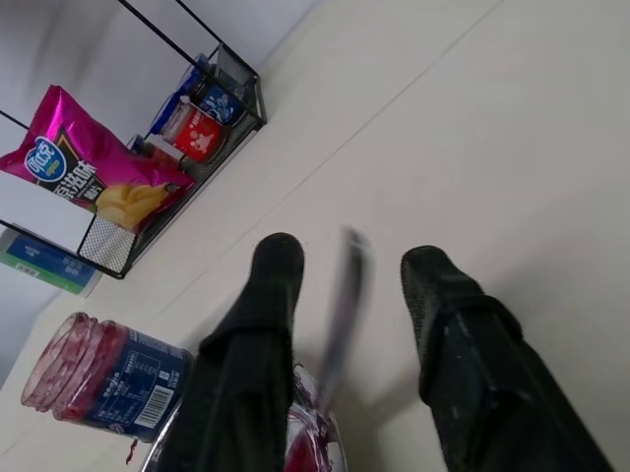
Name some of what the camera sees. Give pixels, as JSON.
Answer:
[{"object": "spoon handle", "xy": [344, 295]}]

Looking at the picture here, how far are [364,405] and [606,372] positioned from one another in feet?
0.26

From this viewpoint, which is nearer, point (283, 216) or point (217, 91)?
point (283, 216)

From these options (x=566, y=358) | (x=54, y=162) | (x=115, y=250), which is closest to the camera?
(x=566, y=358)

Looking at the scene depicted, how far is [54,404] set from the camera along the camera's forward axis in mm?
204

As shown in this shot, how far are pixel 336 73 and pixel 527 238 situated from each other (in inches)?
10.68

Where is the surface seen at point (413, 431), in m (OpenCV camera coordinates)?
(0.034, 0.066, 0.131)

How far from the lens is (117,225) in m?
0.51

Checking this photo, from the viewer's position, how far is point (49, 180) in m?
0.45

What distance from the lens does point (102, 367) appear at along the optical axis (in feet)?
0.69

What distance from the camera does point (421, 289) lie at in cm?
8.3

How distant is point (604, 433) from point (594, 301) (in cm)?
3.7

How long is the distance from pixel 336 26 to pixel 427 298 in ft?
1.44

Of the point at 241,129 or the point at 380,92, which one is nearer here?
the point at 380,92

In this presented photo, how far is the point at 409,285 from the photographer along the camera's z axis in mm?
94

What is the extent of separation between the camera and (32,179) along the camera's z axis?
45.1cm

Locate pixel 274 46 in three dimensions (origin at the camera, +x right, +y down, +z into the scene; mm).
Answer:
(-56, -283, 576)

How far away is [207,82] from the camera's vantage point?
1.513 ft
